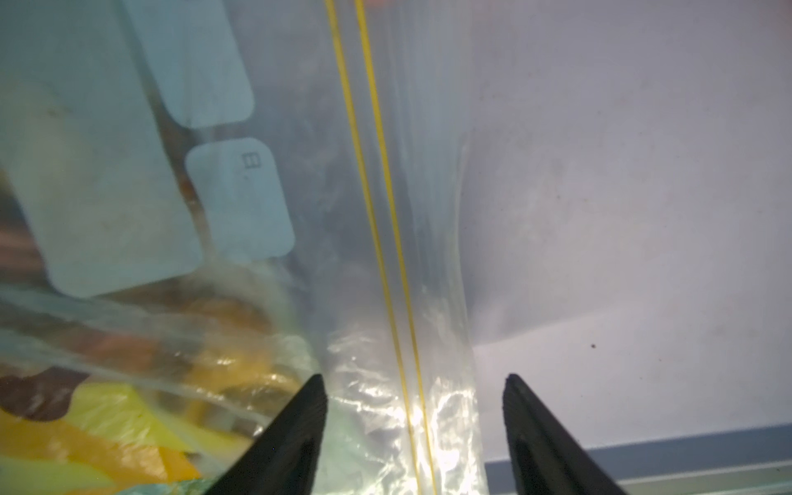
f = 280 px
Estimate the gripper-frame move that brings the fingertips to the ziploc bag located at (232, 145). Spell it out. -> Left fifty-one millimetres, then up seventy-three millimetres, then forward twenty millimetres.
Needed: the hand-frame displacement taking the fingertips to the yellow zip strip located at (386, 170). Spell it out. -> Left seven millimetres, then up sixty-six millimetres, then forward twenty-one millimetres.
